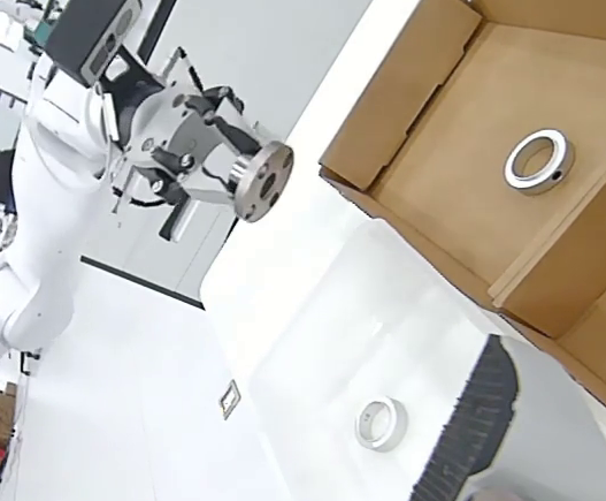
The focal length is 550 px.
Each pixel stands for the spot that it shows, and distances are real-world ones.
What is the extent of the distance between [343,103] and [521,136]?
1.078 feet

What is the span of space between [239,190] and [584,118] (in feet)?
0.963

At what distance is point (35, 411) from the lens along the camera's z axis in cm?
446.3

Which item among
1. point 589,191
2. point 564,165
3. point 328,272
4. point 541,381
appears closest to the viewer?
point 541,381

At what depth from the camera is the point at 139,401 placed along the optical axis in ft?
9.486

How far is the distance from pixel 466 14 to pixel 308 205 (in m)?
0.280

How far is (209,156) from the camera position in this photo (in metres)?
0.435

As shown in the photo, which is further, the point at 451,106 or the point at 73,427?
the point at 73,427

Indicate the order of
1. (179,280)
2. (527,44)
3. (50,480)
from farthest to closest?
1. (50,480)
2. (179,280)
3. (527,44)

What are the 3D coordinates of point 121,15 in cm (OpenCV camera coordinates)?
(-11.8, -14.7, 36.3)

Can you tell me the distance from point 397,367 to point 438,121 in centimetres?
26.6

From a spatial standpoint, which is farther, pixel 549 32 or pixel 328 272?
pixel 328 272

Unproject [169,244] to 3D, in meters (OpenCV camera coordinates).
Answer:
(-0.290, -0.011, 1.142)

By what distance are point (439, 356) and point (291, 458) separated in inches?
8.38

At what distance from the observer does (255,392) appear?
70.5 cm

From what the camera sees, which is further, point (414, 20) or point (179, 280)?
point (179, 280)

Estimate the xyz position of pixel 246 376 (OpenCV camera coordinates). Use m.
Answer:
(-0.085, 0.172, 0.742)

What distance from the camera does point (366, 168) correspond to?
25.89 inches

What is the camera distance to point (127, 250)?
1109 mm

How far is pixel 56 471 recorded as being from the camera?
348.7 centimetres

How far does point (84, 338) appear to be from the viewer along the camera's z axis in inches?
163.78

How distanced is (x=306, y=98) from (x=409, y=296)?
0.715 meters

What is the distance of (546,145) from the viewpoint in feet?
1.634
